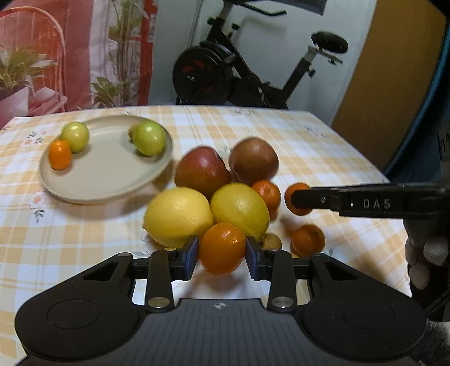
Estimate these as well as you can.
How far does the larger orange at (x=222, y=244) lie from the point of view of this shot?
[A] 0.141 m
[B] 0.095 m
[A]
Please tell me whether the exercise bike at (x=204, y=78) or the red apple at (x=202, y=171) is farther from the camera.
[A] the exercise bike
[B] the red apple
[A]
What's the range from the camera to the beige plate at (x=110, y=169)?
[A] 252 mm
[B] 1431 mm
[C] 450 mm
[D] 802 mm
[A]
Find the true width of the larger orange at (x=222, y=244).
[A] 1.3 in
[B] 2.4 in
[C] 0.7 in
[A]
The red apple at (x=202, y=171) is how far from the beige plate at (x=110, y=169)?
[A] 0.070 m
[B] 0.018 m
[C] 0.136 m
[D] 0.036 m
[C]
